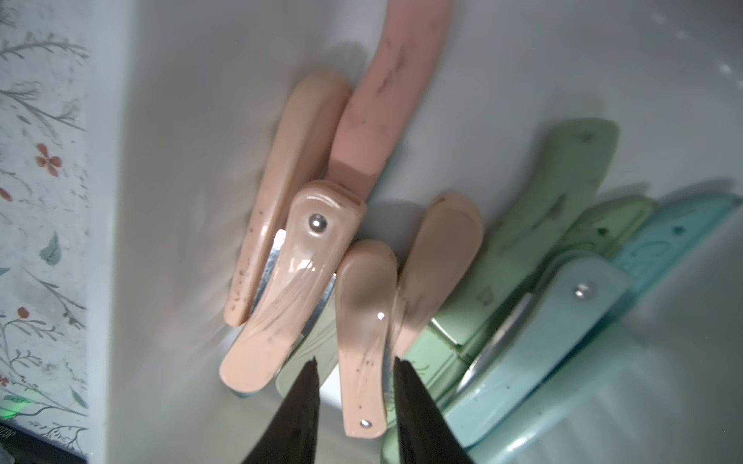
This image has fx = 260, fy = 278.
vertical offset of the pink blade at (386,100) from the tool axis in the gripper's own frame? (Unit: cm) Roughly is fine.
up: 8 centimeters
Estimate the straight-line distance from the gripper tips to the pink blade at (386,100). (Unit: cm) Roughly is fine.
9 centimeters
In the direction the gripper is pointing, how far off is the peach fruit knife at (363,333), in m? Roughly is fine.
0.01 meters
